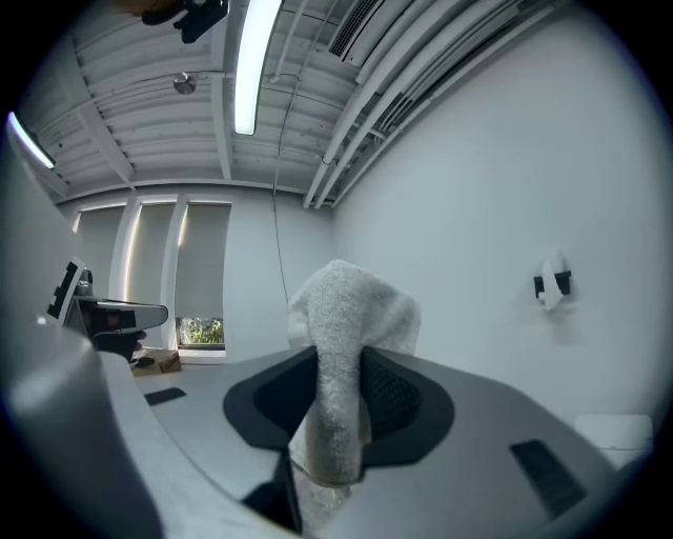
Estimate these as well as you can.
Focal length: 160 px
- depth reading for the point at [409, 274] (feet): 3.8
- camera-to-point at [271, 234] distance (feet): 6.7
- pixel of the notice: no notice in view
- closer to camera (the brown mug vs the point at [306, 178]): not in view
